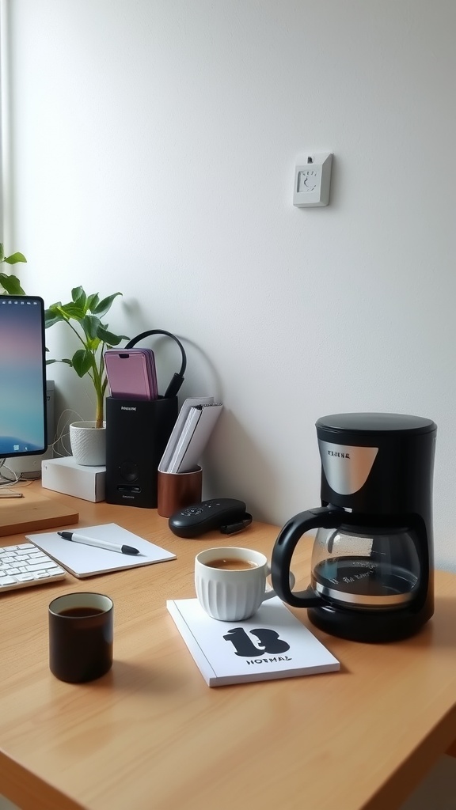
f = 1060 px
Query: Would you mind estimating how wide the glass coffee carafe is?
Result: About 0.13 metres.
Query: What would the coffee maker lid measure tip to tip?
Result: About 0.14 metres.
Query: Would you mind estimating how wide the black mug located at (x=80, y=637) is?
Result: About 0.07 metres.
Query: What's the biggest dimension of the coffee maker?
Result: About 0.27 metres.
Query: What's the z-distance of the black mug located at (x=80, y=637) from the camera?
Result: About 1.11 metres.
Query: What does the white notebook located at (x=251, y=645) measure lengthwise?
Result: About 0.18 metres.
